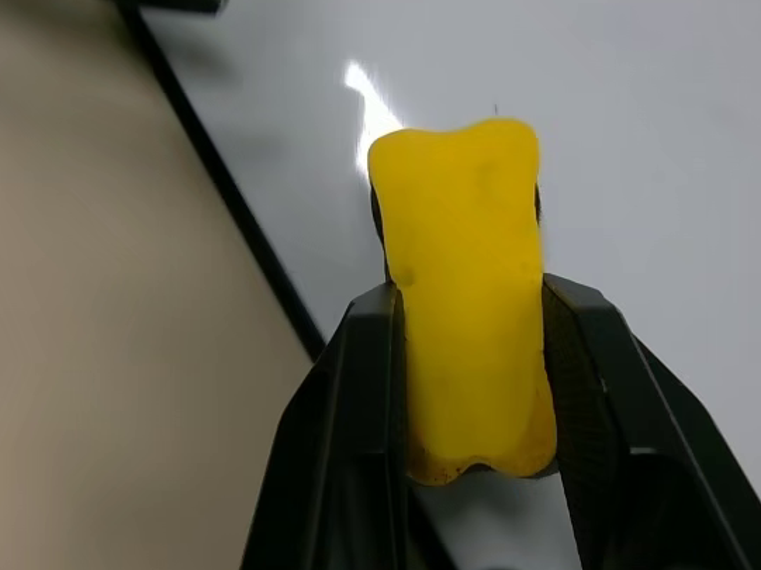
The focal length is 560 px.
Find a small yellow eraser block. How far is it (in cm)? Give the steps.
Pixel: (456, 190)
Edges: (451, 133), (479, 462)
Span in the image = √((479 − 451)² + (462 − 133)²) = 330 px
Physical span ≈ 6.0 cm
Depth = focal length × physical span / span in the image = 560 × 6.0 / 330 = 10.2 cm
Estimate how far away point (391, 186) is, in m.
0.104
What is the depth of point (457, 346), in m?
0.093
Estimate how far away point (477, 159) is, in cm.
10.6
